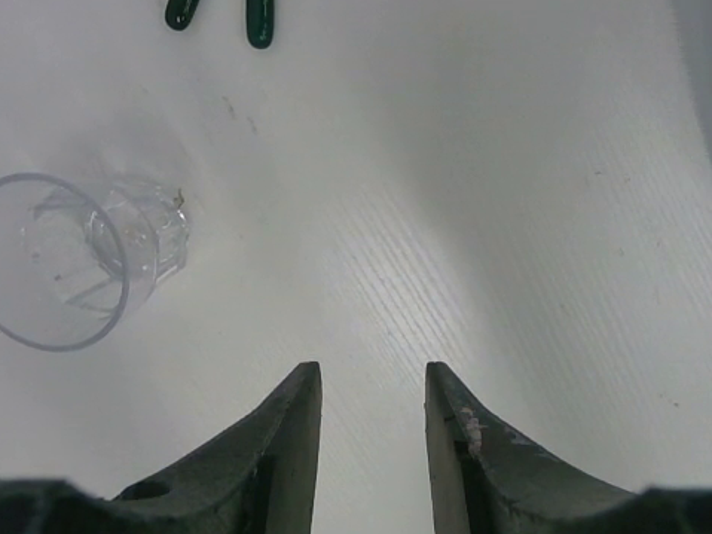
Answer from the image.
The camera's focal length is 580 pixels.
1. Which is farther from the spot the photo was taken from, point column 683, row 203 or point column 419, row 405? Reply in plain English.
Point column 419, row 405 is the farther one.
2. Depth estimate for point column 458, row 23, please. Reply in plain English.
30.2 centimeters, roughly.
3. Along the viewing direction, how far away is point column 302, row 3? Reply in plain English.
Estimated at 31.2 centimeters.
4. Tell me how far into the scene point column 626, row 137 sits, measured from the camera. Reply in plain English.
Point column 626, row 137 sits about 30.1 centimeters away.
